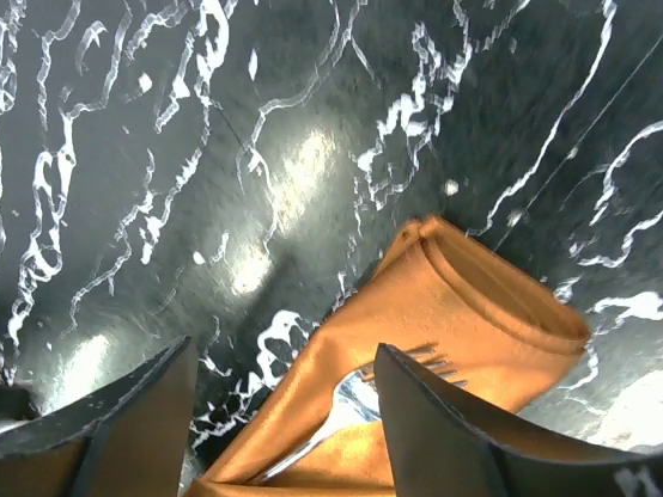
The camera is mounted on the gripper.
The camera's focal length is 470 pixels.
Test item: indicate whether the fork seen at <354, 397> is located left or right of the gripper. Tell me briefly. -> Right, no doubt.
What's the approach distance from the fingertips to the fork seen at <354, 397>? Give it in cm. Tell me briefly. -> Estimated 1.9 centimetres.
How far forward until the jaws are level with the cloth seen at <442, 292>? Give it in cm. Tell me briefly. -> Roughly 2.4 centimetres ahead of the tips.
